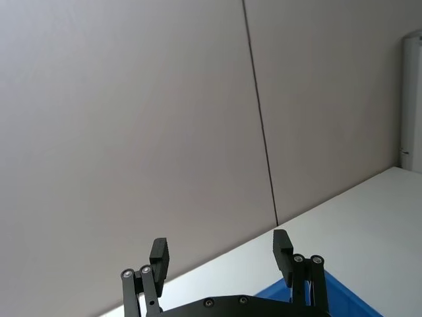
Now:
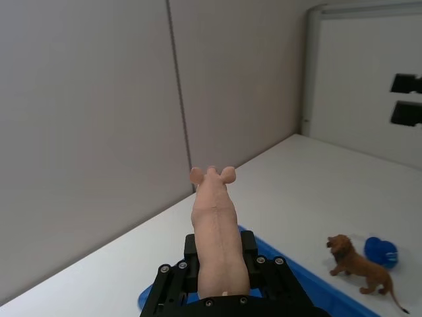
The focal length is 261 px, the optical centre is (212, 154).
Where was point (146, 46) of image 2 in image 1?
[235, 98]
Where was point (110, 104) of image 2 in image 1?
[206, 148]
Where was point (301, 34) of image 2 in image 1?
[395, 63]
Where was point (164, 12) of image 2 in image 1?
[250, 68]
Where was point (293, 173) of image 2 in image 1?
[388, 211]
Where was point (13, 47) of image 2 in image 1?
[142, 113]
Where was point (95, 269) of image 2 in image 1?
[190, 286]
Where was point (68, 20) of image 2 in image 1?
[177, 89]
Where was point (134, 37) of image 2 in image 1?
[226, 92]
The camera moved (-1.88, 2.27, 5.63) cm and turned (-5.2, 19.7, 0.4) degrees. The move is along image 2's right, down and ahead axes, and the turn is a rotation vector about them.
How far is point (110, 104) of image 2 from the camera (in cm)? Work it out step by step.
In image 1: (206, 148)
Lens distortion: small
With the camera's turn undone = (206, 148) rotated by (5.2, -19.7, -0.4) degrees = (111, 123)
Disparity in y = 123 - 104 = 19 px
Pixels from centre = 123 - 154 = -31 px
Depth = (focal length · move down - pixels from centre · move ahead) / disparity = (261 · 2.27 - (-31) · 5.63) / 19 = (592.47 - (-174.53)) / 19 = 767 / 19 = 40.4 cm
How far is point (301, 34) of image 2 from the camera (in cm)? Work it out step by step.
In image 1: (395, 63)
Lens distortion: small
With the camera's turn undone = (395, 63) rotated by (5.2, -19.7, -0.4) degrees = (287, 51)
Disparity in y = 51 - 34 = 17 px
Pixels from centre = 51 - 154 = -103 px
Depth = (focal length · move down - pixels from centre · move ahead) / disparity = (261 · 2.27 - (-103) · 5.63) / 17 = (592.47 - (-579.89)) / 17 = 1172.36 / 17 = 69.0 cm
